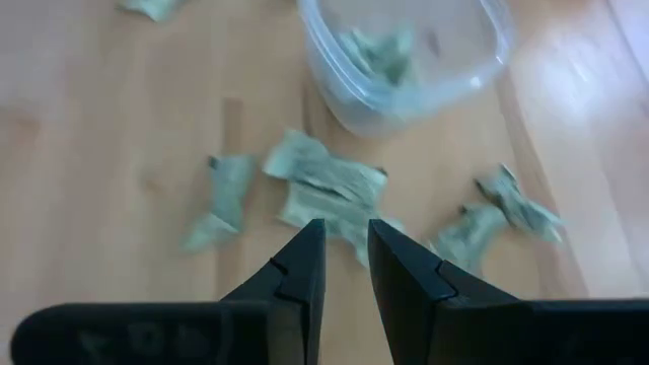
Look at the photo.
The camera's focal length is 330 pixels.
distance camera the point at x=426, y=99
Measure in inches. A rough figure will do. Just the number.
5
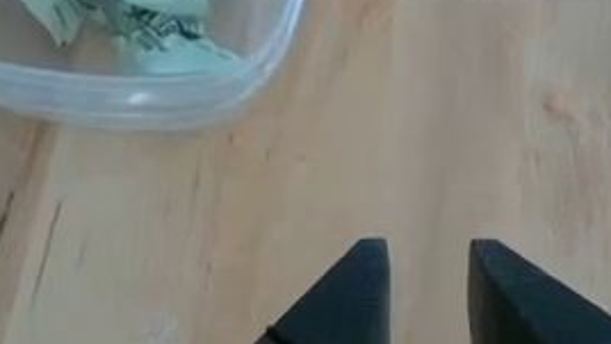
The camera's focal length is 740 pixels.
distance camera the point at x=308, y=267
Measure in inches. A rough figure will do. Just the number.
8
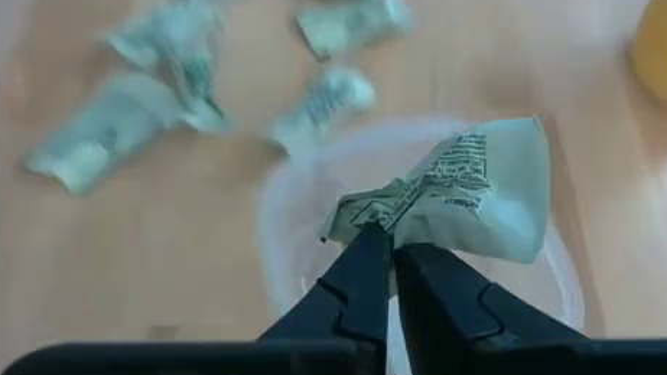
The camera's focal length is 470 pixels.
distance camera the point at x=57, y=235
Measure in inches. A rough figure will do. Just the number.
7
